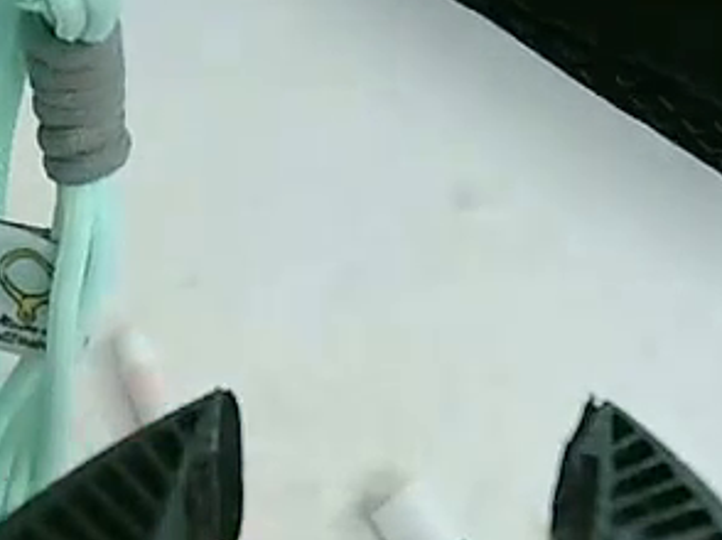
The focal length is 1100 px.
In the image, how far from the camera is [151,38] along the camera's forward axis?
1.436 feet

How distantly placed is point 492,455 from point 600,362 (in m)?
0.06

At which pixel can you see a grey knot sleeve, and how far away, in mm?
[79, 99], 185 mm

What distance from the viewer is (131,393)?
34.8 cm

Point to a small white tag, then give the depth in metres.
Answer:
[6,300], 0.202 metres

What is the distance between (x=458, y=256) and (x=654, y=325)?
3.12 inches

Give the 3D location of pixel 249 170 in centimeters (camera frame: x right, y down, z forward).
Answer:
(-4.2, -3.8, 41.5)

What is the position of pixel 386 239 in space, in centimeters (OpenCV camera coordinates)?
(1.0, -1.2, 41.4)

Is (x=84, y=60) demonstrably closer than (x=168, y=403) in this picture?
Yes

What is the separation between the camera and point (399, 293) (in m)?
0.40

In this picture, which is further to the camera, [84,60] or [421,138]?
[421,138]

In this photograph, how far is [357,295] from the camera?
0.40 metres

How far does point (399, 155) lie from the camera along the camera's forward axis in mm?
439

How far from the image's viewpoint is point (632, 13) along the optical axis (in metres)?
0.63

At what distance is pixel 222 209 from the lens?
400 mm

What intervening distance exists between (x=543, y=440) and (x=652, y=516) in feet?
0.90

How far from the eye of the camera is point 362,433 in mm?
365

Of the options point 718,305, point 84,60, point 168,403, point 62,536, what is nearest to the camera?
point 62,536

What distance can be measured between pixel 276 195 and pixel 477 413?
0.11 m
